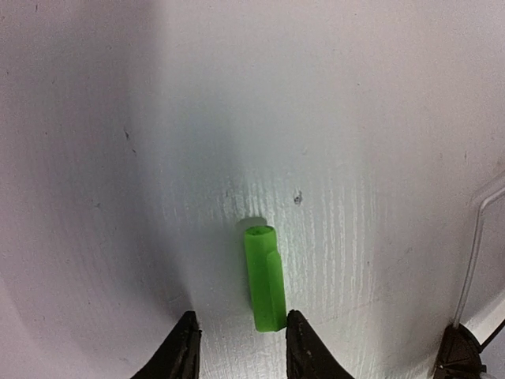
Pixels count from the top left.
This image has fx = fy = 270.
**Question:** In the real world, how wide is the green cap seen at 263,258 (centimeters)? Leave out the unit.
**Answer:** 1.2

